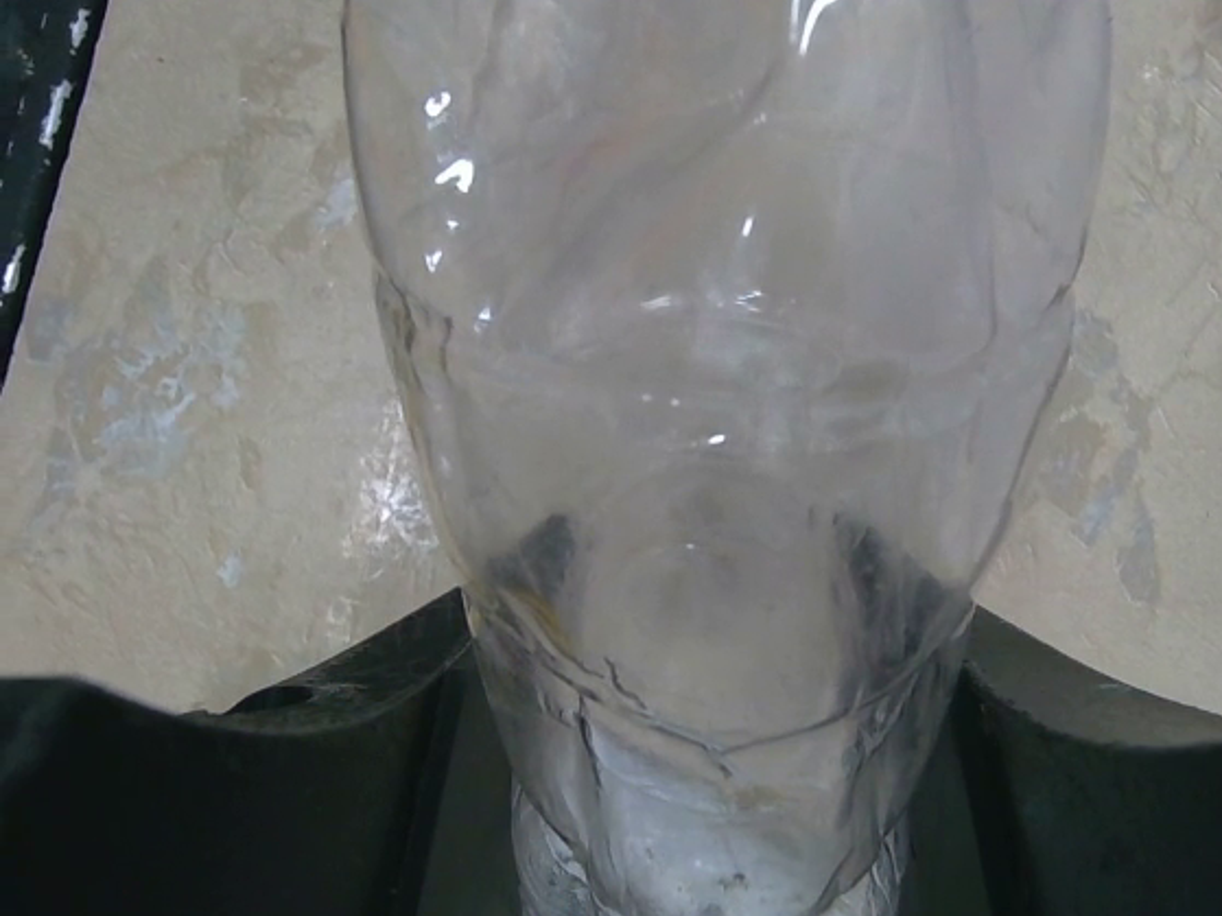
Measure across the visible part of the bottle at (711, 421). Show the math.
Physical size: about 18.3 cm
Endpoints: (409, 421), (1032, 421)
Apparent size = 1032 - 409 = 623 px
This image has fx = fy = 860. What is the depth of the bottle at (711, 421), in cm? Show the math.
Depth = focal length * physical size / apparent size = 860 * 18.3 / 623 = 25.3 cm
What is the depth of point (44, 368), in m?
0.23
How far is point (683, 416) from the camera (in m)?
0.25
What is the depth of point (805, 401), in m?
0.25
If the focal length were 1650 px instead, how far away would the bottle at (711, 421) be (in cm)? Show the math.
Depth = focal length * physical size / apparent size = 1650 * 18.3 / 623 = 48.5 cm
